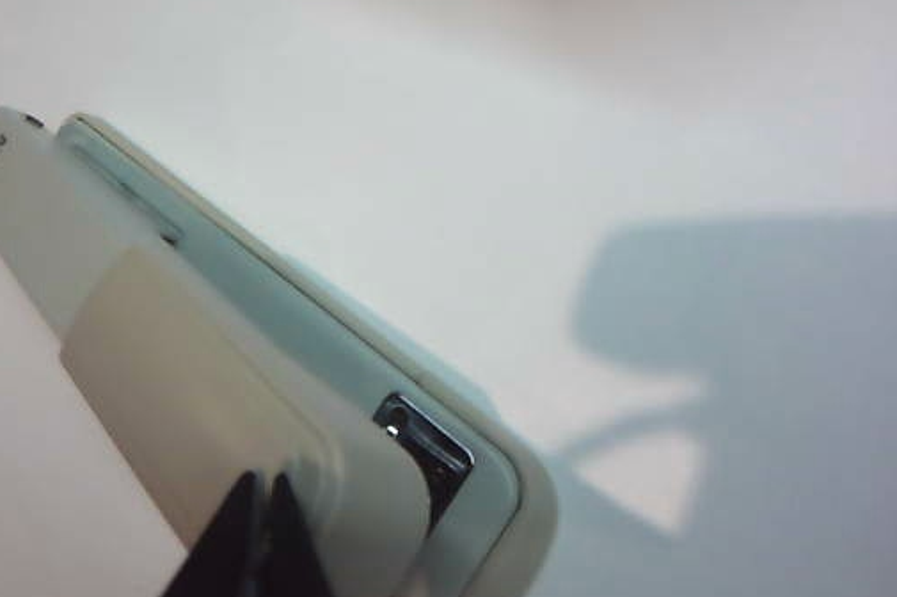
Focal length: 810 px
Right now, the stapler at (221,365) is 1.1 in from the gripper tips.
